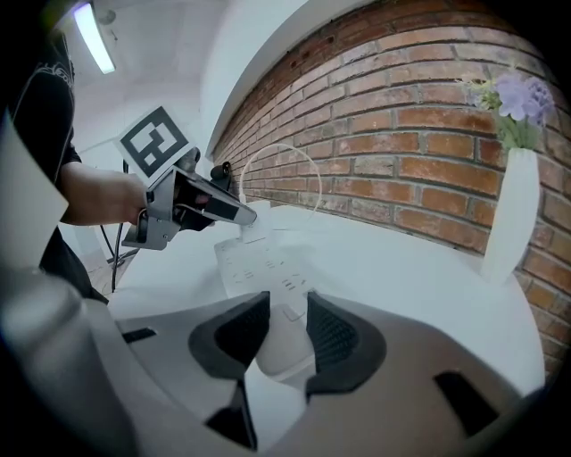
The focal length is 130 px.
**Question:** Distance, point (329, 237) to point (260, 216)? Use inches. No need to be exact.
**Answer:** around 6 in

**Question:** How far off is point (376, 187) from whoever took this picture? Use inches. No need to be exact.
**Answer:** around 12 in

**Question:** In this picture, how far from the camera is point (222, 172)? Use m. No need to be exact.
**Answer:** around 1.18 m

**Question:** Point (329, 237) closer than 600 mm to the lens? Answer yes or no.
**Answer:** yes

